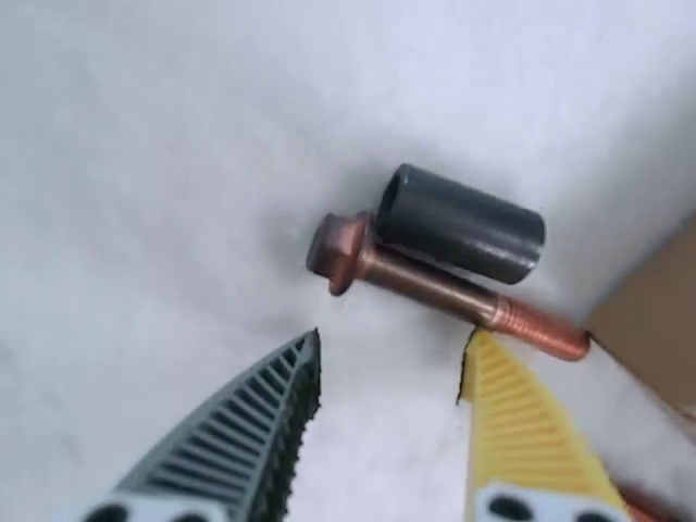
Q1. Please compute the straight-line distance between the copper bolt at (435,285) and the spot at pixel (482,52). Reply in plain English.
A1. Looks like 5.5 cm.

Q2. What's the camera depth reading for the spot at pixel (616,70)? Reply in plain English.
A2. 11.5 cm or so.

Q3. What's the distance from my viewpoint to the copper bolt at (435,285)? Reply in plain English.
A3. Depth: 12.1 cm.

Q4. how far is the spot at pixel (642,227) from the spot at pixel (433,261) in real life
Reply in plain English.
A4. Straight line: 5.4 cm.

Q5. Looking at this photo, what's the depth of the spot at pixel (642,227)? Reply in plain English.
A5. 12.6 cm or so.

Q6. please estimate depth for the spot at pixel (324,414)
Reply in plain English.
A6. Roughly 13.6 cm from the viewpoint.

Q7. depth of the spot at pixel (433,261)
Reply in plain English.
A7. 12.6 cm from the camera.

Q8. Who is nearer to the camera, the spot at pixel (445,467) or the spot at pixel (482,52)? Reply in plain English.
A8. The spot at pixel (482,52), I think.

